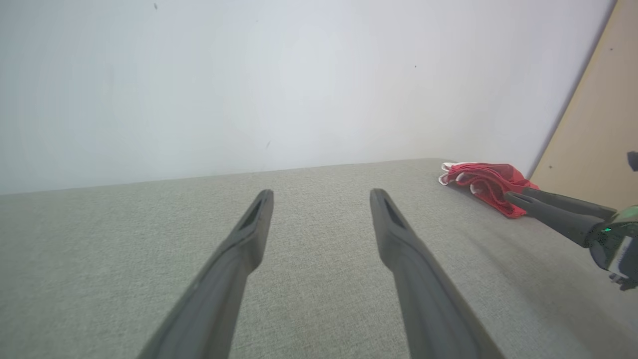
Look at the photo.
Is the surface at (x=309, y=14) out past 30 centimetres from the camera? yes
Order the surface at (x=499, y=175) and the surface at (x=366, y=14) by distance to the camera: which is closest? the surface at (x=499, y=175)
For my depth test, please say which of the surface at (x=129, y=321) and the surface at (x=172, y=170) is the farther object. the surface at (x=172, y=170)
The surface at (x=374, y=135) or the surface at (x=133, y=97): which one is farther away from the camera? the surface at (x=374, y=135)
